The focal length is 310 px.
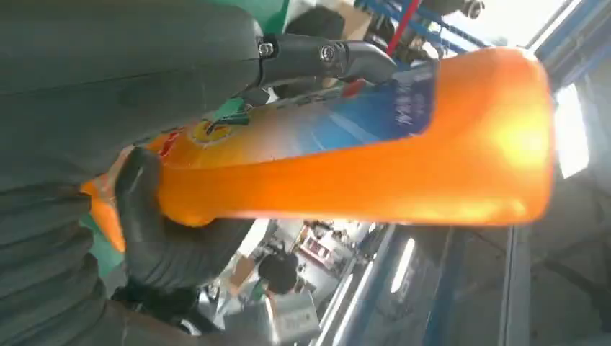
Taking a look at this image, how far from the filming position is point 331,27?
779 millimetres

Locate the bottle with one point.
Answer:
(375, 159)
